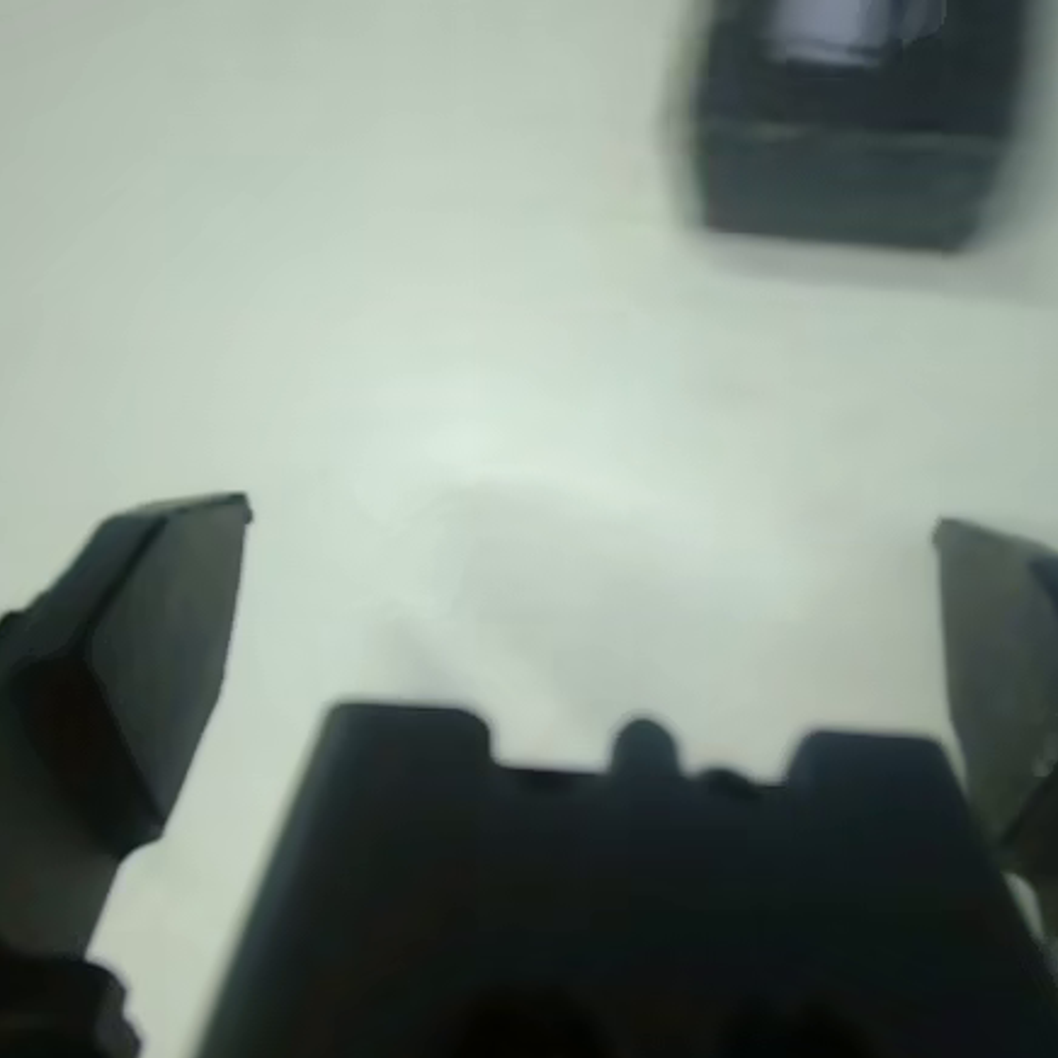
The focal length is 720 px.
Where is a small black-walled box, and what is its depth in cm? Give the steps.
Position in the image: (850, 120)
Edges: (692, 124), (1013, 124)
Size in the image = 1013 - 692 = 321 px
Physical size ≈ 5.0 cm
Depth = focal length · physical size / size in the image = 720 · 5.0 / 321 = 11.2 cm
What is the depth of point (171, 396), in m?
0.17
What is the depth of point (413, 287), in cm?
15.7
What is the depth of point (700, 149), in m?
0.13
